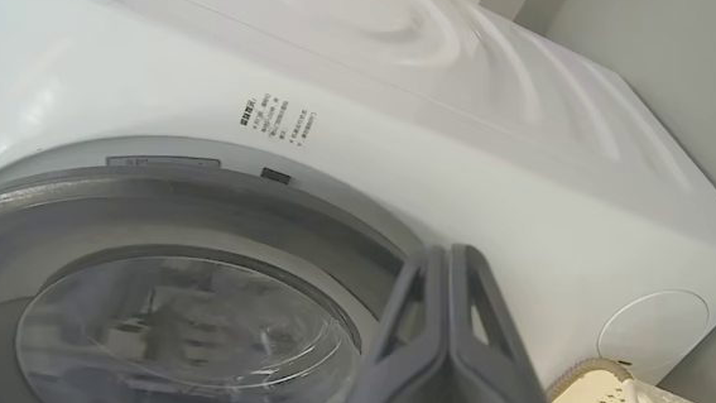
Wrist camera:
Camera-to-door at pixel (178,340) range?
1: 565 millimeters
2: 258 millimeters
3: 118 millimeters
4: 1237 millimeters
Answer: 1
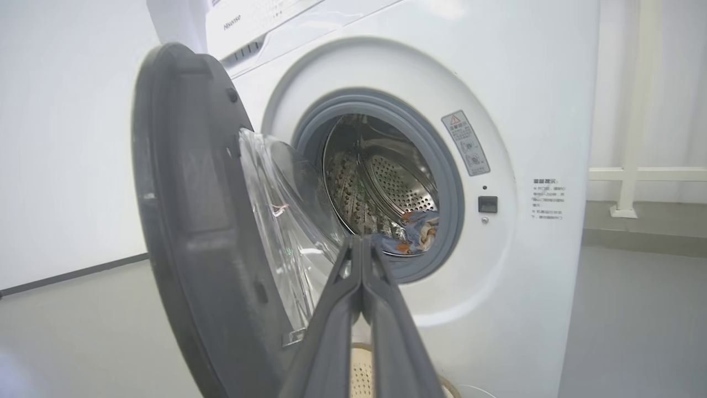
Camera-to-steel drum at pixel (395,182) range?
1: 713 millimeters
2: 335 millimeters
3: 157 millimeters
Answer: 1
